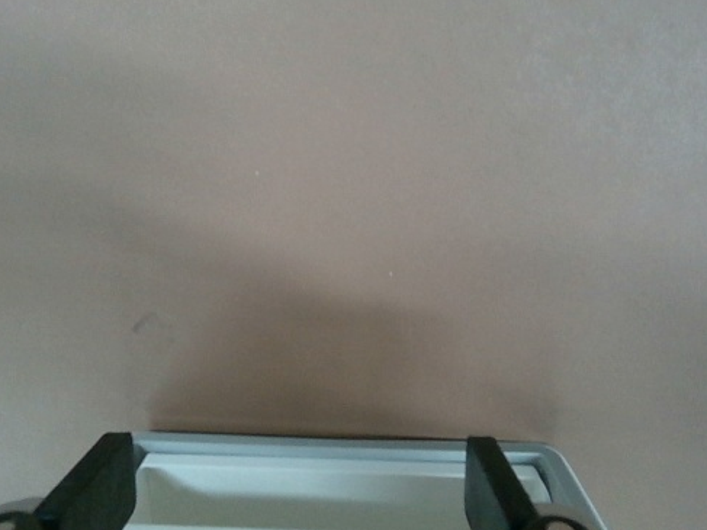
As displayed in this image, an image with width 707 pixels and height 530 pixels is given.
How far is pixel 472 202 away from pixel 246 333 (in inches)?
6.18

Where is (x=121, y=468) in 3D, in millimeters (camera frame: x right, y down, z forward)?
(-59, 52, 142)

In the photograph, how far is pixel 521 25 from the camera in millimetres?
288

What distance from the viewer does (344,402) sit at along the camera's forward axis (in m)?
0.361

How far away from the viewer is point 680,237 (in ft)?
1.054

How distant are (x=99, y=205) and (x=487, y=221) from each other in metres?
0.225

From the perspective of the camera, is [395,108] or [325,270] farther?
[325,270]

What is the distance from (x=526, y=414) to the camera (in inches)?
14.19

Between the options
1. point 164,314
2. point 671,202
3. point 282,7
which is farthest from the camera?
point 164,314

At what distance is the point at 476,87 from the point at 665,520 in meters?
0.313

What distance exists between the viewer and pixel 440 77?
0.973 feet

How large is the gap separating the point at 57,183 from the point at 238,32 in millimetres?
138

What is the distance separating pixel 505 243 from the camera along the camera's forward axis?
0.325 metres

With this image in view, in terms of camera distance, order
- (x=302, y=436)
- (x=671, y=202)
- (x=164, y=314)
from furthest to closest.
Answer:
(x=302, y=436)
(x=164, y=314)
(x=671, y=202)

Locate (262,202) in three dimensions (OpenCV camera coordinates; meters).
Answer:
(-0.053, -0.036, 0.321)

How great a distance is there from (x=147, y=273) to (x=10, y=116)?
11.6 cm

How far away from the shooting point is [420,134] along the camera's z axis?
12.06 inches

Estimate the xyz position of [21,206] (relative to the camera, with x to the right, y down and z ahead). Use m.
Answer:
(-0.198, -0.035, 0.326)

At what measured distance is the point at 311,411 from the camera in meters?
0.364

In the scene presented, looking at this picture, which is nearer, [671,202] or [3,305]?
[671,202]

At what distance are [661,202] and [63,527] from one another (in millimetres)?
318

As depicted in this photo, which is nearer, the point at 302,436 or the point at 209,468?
the point at 209,468

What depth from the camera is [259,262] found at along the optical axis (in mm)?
332
